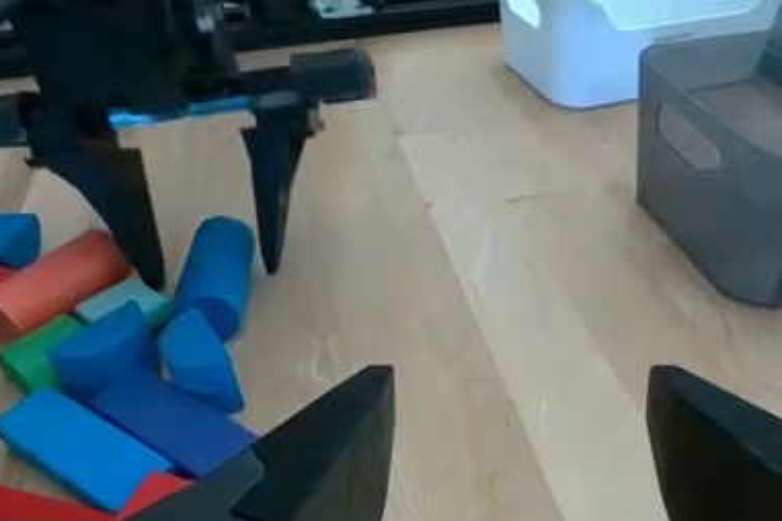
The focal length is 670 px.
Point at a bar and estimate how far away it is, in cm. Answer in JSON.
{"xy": [214, 271], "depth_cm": 30.2}
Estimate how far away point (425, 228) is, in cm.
37.2
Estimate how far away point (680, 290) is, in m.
0.327
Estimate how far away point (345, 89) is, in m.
0.286
